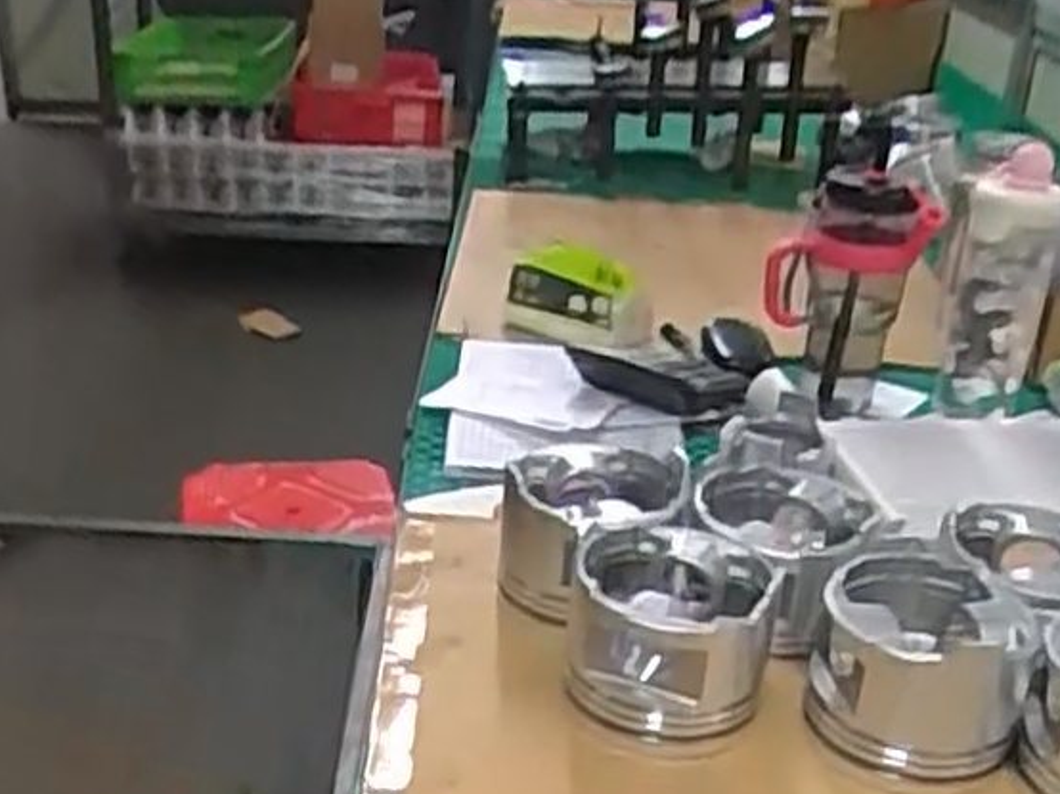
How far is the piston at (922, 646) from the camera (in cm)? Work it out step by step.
Edges: (921, 538), (921, 783)
Physical span ≈ 12.0 cm
Span in pixels = 783 − 538 = 245 px
Focal length ≈ 1340 px
Distance = focal length × physical span ÷ span in pixels = 1340 × 12.0 ÷ 245 = 65.6 cm
